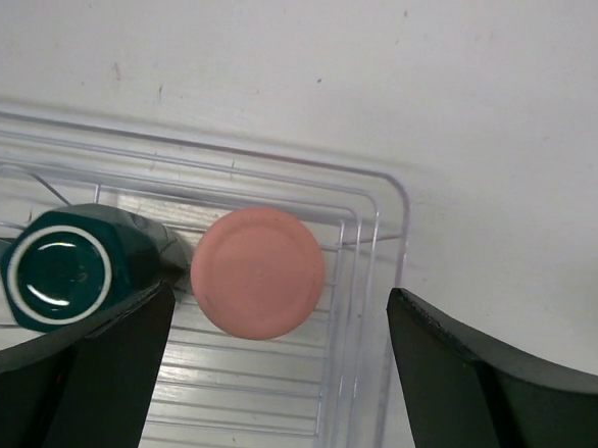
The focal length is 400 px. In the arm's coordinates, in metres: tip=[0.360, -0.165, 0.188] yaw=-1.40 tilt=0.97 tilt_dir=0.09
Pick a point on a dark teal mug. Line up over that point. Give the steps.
Dark teal mug: at (83, 257)
Spot straight below the gripper: (274, 292)
Offset right in the picture ≈ -0.091 m
Offset up in the picture ≈ 0.015 m
Picture right, in the arm's axes = (cos(yaw), sin(yaw)) = (cos(-1.40), sin(-1.40)) = (0.170, -0.985)
Picture up, in the arm's axes = (-sin(yaw), cos(yaw)) = (0.985, 0.170)
Move = offset right × picture right + offset up × picture up = -0.091 × (0.170, -0.985) + 0.015 × (0.985, 0.170) = (-0.001, 0.092) m
New position = tip + move = (0.360, -0.165) + (-0.001, 0.092) = (0.359, -0.073) m
Length of the move = √((-0.001)² + 0.092²) = 0.092 m
Lined up before the move (within 0.02 m)? 0.092 ≥ 0.02, so no
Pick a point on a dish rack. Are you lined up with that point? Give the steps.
Dish rack: at (284, 413)
Spot straight below the gripper: (274, 292)
Offset right in the picture ≈ 0.018 m
Offset up in the picture ≈ -0.103 m
Picture right, in the arm's axes = (cos(yaw), sin(yaw)) = (cos(-1.40), sin(-1.40)) = (0.170, -0.985)
Picture up, in the arm's axes = (-sin(yaw), cos(yaw)) = (0.985, 0.170)
Move = offset right × picture right + offset up × picture up = 0.018 × (0.170, -0.985) + (-0.103) × (0.985, 0.170) = (-0.098, -0.035) m
New position = tip + move = (0.360, -0.165) + (-0.098, -0.035) = (0.262, -0.200) m
Length of the move = √((-0.098)² + (-0.035)²) = 0.104 m
Lined up (within 0.02 m)? 0.104 ≥ 0.02, so no
